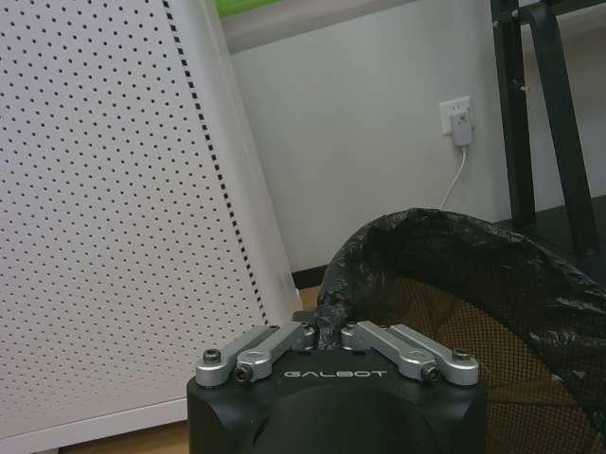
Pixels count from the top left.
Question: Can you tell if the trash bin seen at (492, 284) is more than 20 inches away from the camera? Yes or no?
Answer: no

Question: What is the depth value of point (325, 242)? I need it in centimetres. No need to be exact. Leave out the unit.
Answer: 111

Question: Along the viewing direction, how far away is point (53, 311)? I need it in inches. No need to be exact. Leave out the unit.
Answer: 23

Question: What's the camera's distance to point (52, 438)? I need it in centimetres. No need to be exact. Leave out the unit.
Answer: 64

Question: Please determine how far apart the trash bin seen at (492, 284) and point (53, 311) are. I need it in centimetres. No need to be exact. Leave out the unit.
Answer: 61

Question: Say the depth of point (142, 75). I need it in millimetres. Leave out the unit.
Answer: 482

